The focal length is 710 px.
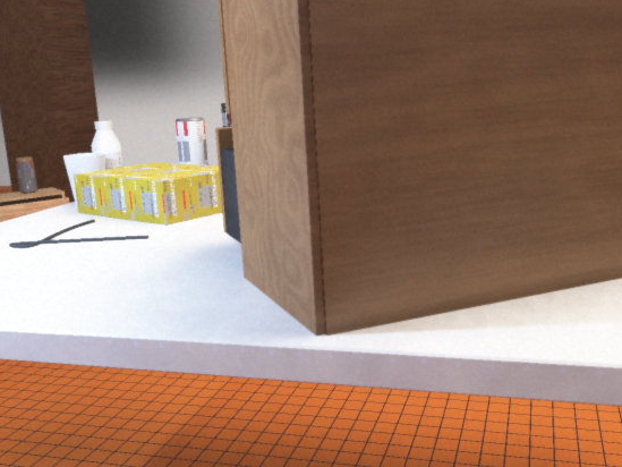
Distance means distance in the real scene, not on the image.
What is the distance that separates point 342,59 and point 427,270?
0.177 m

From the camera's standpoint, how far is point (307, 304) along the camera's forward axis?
1.807 feet

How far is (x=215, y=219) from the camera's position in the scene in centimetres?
103.9

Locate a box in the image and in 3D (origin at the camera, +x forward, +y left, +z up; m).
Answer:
(151, 193), at (1.020, 0.227, 0.057)

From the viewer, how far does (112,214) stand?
1.095 metres

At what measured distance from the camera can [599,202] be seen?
24.29 inches

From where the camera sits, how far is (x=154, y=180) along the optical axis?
3.314 ft

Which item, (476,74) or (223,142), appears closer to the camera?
(476,74)

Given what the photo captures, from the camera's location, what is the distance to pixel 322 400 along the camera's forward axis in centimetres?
186.0

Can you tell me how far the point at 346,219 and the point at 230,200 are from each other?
1.047 ft

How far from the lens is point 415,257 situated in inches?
21.94

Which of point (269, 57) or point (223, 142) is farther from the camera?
point (223, 142)

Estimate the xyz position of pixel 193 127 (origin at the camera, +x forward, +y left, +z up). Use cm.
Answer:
(128.1, 21.0, 18.9)

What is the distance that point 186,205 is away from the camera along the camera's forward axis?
40.75 inches

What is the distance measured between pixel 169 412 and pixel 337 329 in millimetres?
1416

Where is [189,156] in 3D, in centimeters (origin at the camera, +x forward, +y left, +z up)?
(129.0, 21.8, 13.8)

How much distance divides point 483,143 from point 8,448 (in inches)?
60.86
